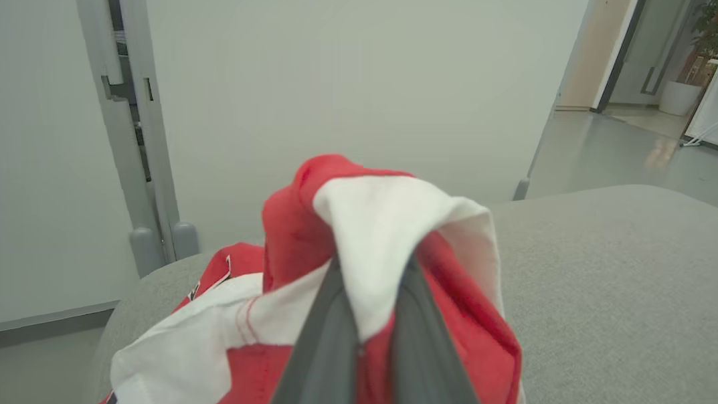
The camera is separated from point (127, 58) by 0.479 metres.
Taking depth into account, point (702, 223) and point (527, 144) are 0.451 metres apart.
Measured in 3D, the distance from point (442, 160) to point (547, 11) is 0.425 metres.
The estimated depth of point (527, 144) from the camera is 0.945 metres.
From where the picture was taken, point (442, 160) is about 0.832 metres away.
